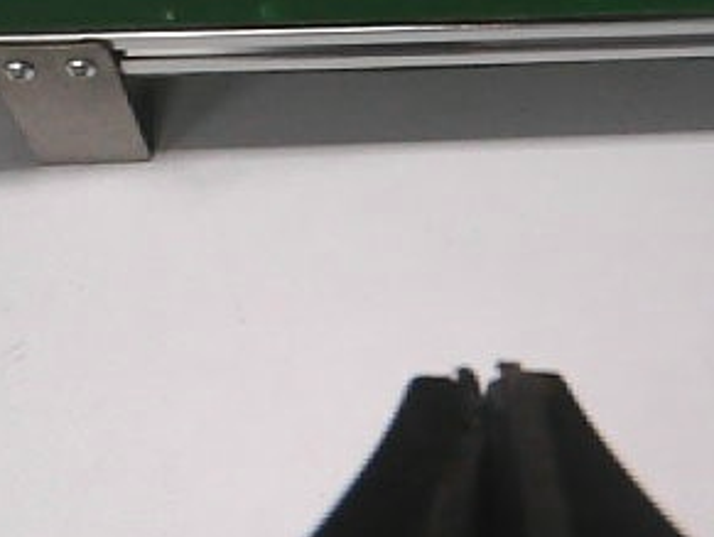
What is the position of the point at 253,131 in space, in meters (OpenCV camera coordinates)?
(-0.033, -0.044, 0.387)

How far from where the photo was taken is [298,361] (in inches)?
14.16

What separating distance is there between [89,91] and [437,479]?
0.266 metres

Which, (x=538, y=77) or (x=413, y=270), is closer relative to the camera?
(x=413, y=270)

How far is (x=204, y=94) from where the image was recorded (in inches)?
15.44

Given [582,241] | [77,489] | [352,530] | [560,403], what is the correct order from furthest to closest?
[582,241], [77,489], [560,403], [352,530]

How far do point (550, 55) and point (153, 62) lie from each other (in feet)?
0.359

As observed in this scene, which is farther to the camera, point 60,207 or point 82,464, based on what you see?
point 60,207

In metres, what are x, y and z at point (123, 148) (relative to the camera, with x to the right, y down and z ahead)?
(-0.071, -0.037, 0.375)

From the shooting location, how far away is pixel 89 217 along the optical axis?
378 millimetres

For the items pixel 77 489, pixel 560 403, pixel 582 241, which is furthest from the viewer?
pixel 582 241

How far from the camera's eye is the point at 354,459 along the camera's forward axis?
0.349m

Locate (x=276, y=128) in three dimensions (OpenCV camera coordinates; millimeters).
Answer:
(-26, -45, 387)

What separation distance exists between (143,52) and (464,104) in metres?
0.110

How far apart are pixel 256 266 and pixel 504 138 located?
0.089m

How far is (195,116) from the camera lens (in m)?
0.389

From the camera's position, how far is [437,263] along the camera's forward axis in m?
0.369

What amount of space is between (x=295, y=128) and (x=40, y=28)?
3.61 inches

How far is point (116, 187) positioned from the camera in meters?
0.381

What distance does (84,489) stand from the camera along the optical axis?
348 millimetres

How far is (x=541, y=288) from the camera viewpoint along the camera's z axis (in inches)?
14.38

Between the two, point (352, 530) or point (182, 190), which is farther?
point (182, 190)

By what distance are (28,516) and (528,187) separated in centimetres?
17.3
